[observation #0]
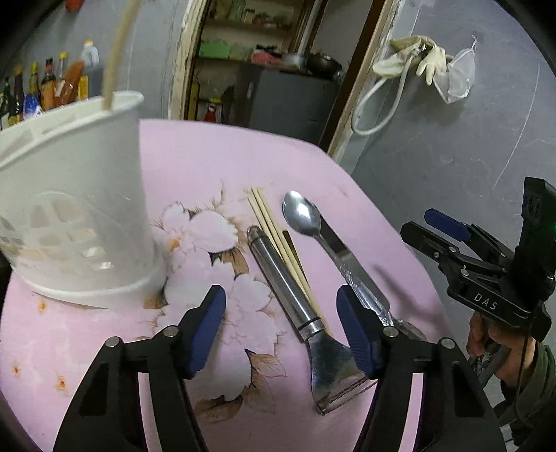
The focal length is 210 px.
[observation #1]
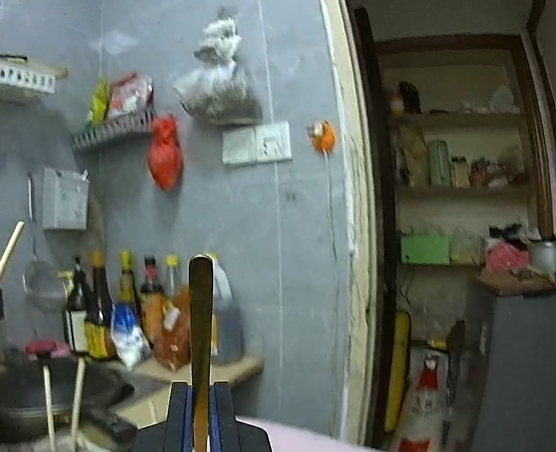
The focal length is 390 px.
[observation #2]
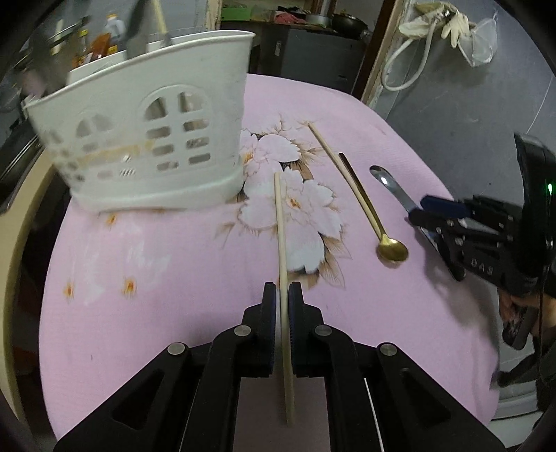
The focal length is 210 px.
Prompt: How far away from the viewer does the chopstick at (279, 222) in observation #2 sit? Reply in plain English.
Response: 6.4 inches, roughly.

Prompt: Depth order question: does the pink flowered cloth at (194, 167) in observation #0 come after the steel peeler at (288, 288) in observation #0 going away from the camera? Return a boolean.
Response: True

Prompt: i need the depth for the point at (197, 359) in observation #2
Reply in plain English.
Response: It's about 2.4 inches away.

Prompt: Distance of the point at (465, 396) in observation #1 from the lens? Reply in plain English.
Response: It's roughly 50.6 inches from the lens.

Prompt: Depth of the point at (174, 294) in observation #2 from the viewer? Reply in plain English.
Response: 4.8 inches, roughly.

